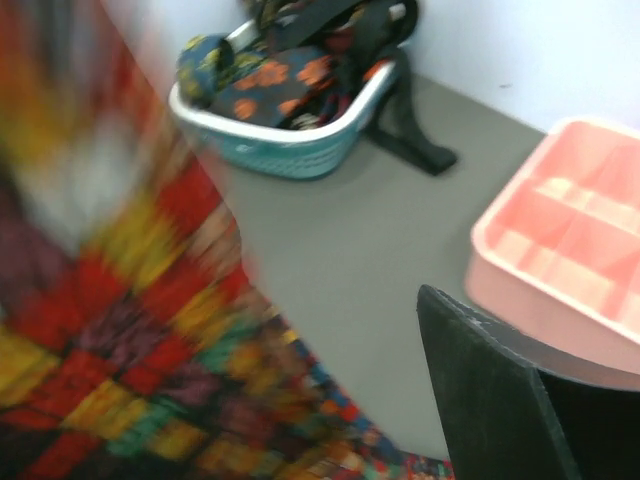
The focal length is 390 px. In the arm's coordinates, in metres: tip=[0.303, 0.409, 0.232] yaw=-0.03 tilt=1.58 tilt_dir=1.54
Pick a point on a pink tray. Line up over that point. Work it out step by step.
Pink tray: at (554, 267)
Going straight down, the gripper lands at: (327, 443)
Offset right in the picture ≈ 0.230 m
Offset up in the picture ≈ 0.151 m
Picture right, in the arm's axes = (cos(yaw), sin(yaw)) = (cos(-0.03), sin(-0.03)) = (1.000, -0.030)
Picture up, in the arm's axes = (-sin(yaw), cos(yaw)) = (0.030, 1.000)
Move = offset right · picture right + offset up · picture up = 0.230 · (1.000, -0.030) + 0.151 · (0.030, 1.000) = (0.235, 0.144) m
Goal = tip + move = (0.303, 0.409) + (0.235, 0.144) = (0.538, 0.553) m
Length of the move = √(0.235² + 0.144²) = 0.276 m
Already lined up (within 0.02 m)? 0.276 ≥ 0.02, so no
